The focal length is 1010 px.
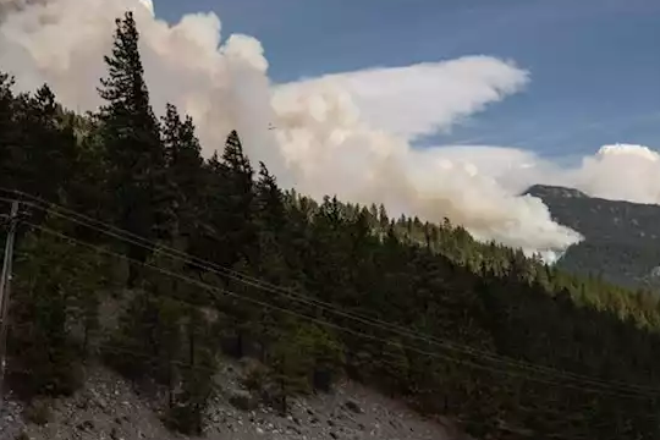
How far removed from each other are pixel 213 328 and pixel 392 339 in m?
17.7

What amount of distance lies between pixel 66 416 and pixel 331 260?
115 feet

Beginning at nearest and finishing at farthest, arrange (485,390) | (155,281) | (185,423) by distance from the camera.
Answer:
(185,423), (155,281), (485,390)

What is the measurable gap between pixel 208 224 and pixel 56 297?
24.8 m

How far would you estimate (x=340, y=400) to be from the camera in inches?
2712

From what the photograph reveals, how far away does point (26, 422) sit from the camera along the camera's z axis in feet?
148

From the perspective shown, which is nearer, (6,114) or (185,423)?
(185,423)

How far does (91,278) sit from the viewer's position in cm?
5528

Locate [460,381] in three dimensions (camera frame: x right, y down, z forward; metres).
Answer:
(9.90, 12.29, 75.28)

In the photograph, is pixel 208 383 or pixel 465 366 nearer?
pixel 208 383

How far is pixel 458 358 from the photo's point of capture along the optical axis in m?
77.0

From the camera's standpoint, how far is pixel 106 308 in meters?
59.4

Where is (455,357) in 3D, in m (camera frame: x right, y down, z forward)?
(9.71, 10.63, 76.80)

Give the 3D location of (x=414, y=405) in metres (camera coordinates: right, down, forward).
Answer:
(6.40, 13.86, 74.54)

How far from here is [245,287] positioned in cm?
6765

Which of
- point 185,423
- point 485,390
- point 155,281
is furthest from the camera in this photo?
point 485,390

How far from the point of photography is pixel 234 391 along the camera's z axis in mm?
60517

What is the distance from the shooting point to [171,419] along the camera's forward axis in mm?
52919

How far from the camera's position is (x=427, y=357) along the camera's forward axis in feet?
245

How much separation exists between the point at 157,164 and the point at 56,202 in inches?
332

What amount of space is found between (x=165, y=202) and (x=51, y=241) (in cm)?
1549

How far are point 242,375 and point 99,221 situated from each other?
13521 mm
